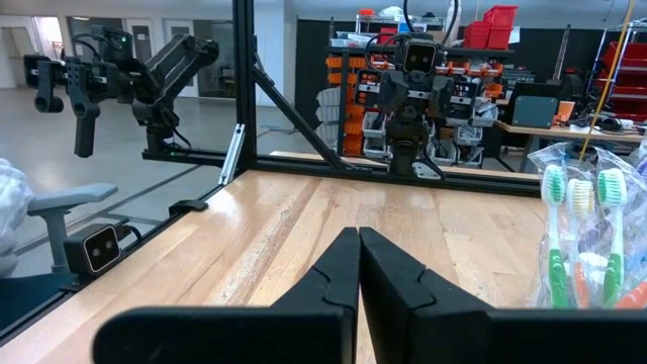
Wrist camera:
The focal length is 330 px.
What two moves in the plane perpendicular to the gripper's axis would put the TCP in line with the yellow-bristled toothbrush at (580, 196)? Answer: right 18.4 cm; down 4.0 cm
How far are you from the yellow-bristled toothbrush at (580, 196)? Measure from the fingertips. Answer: roughly 23.1 cm
